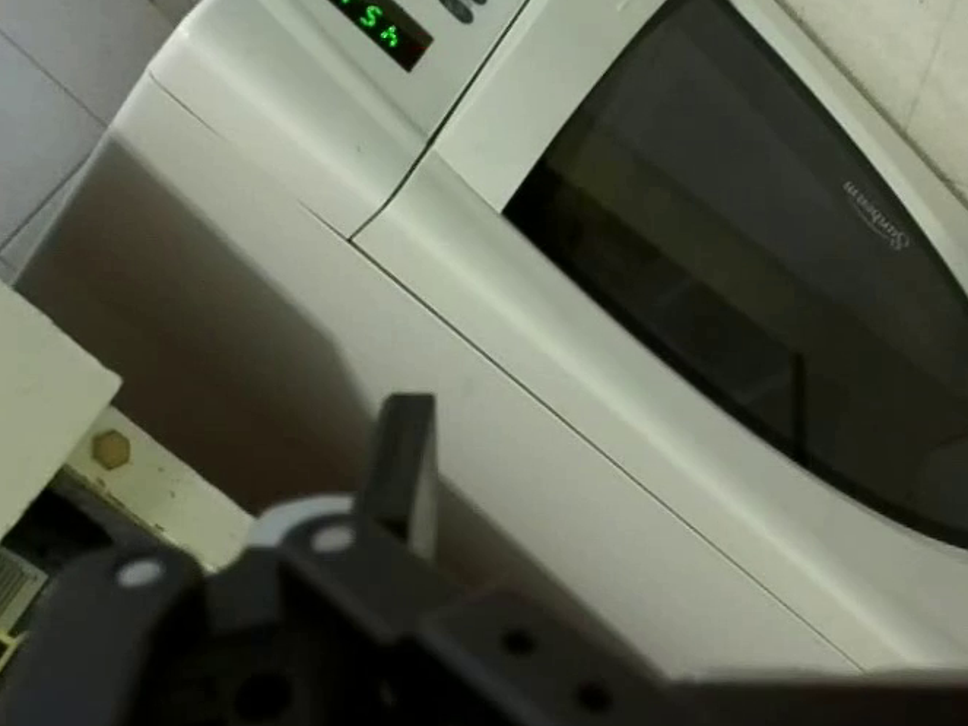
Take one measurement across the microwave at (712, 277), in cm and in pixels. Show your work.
Physical span: about 29.0 cm
Edge pixels: (444, 538), (880, 114)
Span in pixels = sqrt((880 - 444)^2 + (538 - 114)^2) = 608 px
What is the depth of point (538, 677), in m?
0.087
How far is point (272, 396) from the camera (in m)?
0.449
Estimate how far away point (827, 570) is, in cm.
39.6
